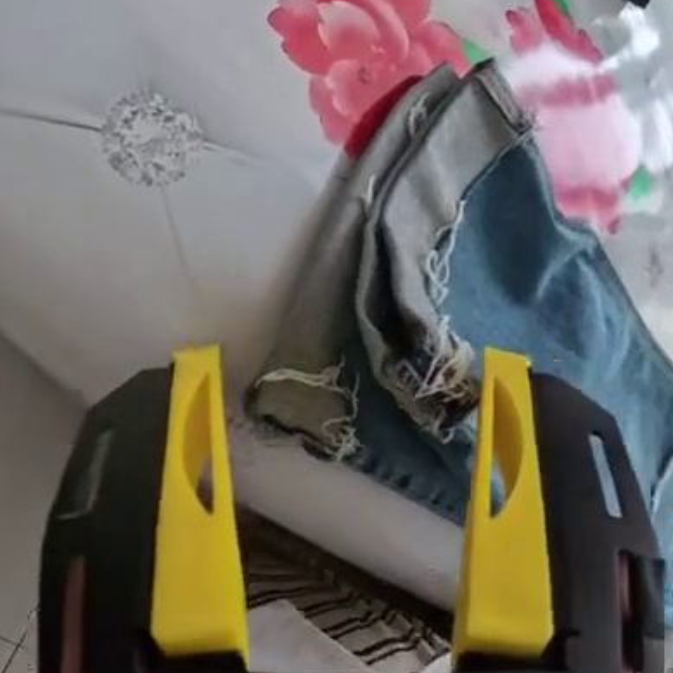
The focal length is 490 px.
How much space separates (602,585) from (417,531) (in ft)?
0.62

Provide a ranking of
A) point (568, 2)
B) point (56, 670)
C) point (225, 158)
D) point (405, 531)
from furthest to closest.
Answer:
point (568, 2) > point (405, 531) > point (225, 158) > point (56, 670)

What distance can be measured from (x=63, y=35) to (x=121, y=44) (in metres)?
0.02

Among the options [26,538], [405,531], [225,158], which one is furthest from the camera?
[26,538]

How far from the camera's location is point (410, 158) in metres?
0.20

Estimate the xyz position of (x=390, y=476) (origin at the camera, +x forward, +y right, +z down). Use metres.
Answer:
(0.200, 0.022, 0.059)

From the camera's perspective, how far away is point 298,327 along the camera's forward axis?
0.593 feet

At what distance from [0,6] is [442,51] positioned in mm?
211

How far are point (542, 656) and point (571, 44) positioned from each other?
0.42 meters

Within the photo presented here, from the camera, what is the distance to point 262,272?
7.00 inches

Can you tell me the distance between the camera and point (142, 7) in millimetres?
146

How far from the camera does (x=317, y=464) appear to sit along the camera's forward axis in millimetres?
204

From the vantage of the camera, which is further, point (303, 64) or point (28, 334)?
point (303, 64)

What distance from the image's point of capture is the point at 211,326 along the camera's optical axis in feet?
0.56

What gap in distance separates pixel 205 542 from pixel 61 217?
119 mm

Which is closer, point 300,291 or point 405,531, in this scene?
point 300,291

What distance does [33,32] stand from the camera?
125 mm

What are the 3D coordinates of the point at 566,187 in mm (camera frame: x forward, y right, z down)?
(306, 158, -104)

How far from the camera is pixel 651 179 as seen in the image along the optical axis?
41.6 centimetres

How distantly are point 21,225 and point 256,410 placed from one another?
3.99 inches

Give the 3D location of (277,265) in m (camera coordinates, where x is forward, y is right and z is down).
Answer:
(0.181, -0.022, -0.027)

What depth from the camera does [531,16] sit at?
11.42 inches

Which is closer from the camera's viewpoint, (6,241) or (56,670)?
(56,670)
